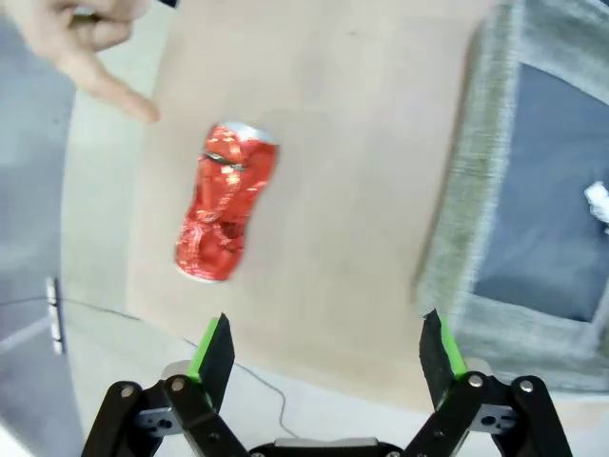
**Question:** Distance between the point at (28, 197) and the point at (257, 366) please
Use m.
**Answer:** 1.654 m

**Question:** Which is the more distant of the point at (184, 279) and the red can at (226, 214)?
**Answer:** the point at (184, 279)

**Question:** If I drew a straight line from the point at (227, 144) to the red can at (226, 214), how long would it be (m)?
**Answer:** 0.054 m

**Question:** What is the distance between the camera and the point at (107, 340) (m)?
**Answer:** 1.501 m

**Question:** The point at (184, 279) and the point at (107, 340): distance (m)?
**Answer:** 1.570 m

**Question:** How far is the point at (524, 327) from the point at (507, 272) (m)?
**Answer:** 0.057 m

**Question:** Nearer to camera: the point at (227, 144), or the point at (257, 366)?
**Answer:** the point at (227, 144)

